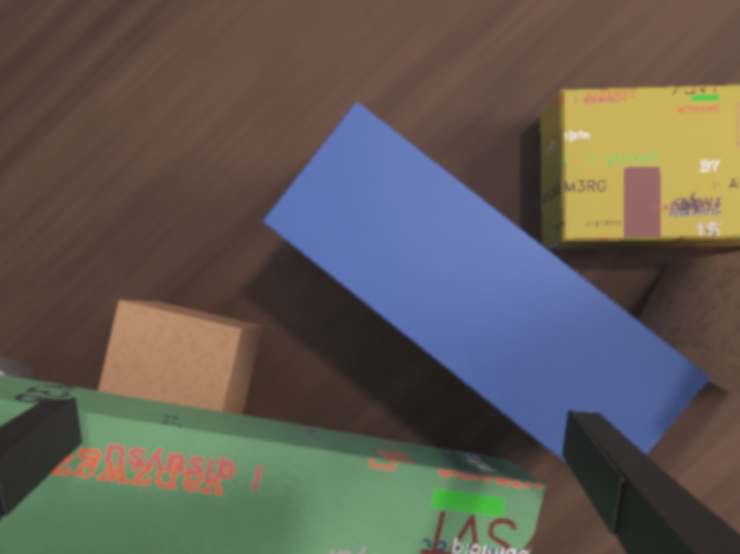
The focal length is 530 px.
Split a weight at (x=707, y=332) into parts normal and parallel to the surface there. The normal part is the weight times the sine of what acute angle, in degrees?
0
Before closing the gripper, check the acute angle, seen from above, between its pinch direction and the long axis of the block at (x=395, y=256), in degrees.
37
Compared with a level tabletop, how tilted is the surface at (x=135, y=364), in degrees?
0
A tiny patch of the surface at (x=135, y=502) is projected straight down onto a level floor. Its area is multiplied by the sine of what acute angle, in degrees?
73
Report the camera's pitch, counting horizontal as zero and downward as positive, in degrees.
86
